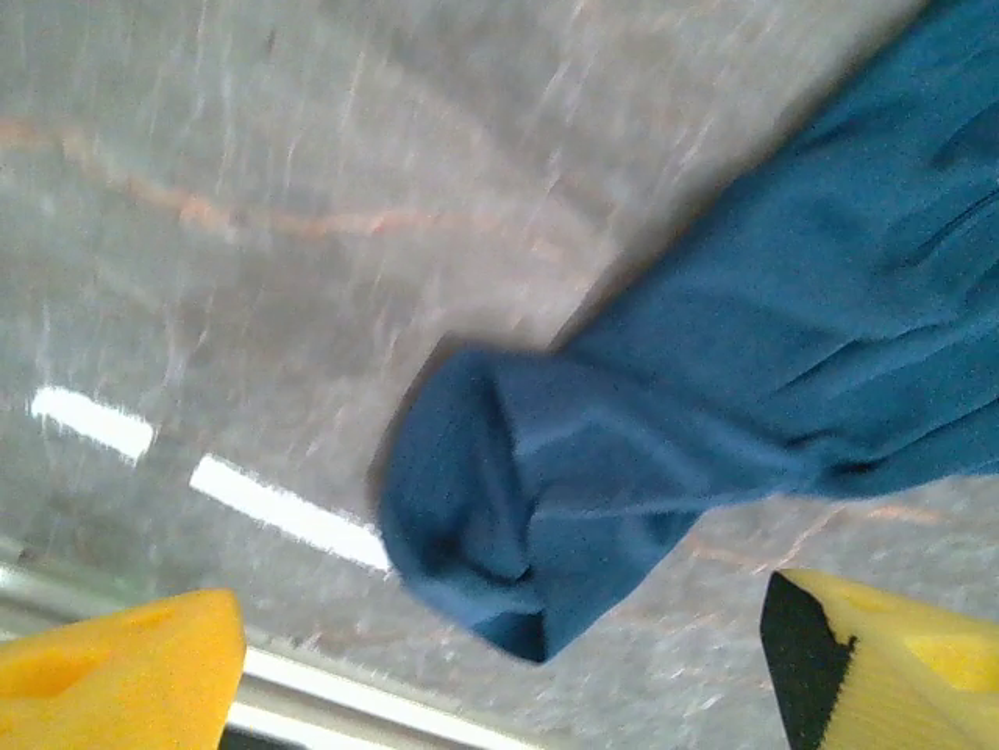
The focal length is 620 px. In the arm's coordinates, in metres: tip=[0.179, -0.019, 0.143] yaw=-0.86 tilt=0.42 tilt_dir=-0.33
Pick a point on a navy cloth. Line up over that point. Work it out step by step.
Navy cloth: pixel (806, 350)
Spot straight below the gripper: (364, 388)
Gap right in the picture ~ 0.181 m
Gap up in the picture ~ 0.001 m
Picture right, in the arm's axes = (cos(yaw), sin(yaw)) = (cos(-0.86), sin(-0.86)) = (0.652, -0.758)
Picture up, in the arm's axes = (-sin(yaw), cos(yaw)) = (0.758, 0.652)
Move = gap right * picture right + gap up * picture up = 0.181 * (0.652, -0.758) + 0.001 * (0.758, 0.652) = (0.119, -0.137) m
Target = tip + move = (0.179, -0.019) + (0.119, -0.137) = (0.298, -0.156) m
Distance to move = sqrt(0.119**2 + (-0.137)**2) = 0.181 m
Lined up to begin with (within 0.02 m)? 0.181 >= 0.02, so no
